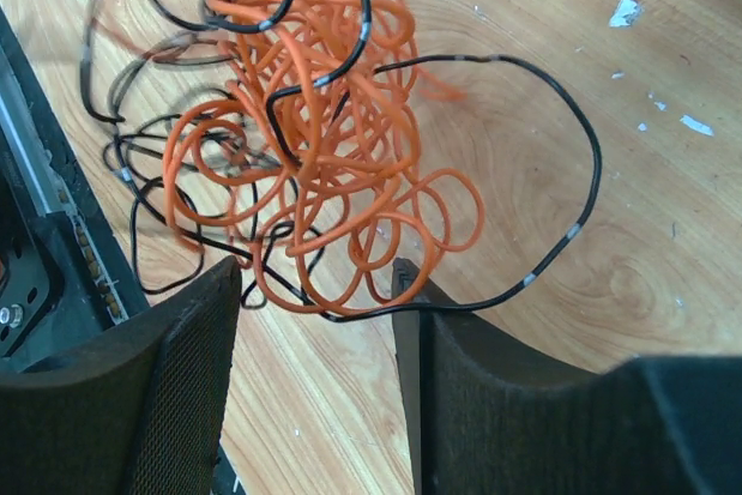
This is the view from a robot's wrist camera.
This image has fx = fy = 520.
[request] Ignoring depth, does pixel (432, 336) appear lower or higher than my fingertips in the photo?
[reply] lower
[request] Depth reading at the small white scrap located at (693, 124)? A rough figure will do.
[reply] about 15 cm
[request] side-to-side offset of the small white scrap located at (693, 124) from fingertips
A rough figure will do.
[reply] 11 cm right
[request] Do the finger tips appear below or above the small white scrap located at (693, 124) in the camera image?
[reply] below
